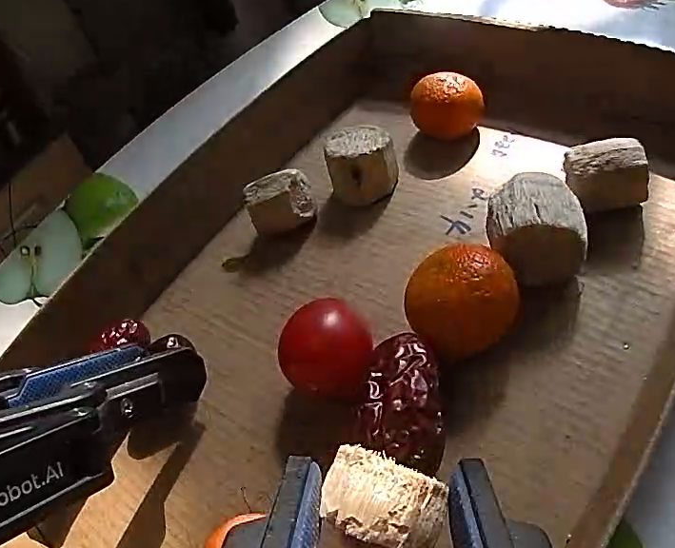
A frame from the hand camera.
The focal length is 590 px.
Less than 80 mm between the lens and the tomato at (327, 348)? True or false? false
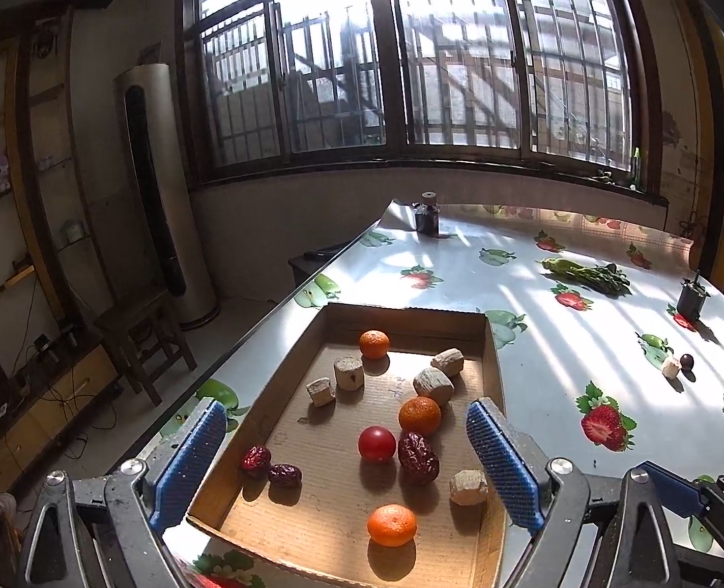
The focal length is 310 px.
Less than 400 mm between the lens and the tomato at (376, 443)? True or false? true
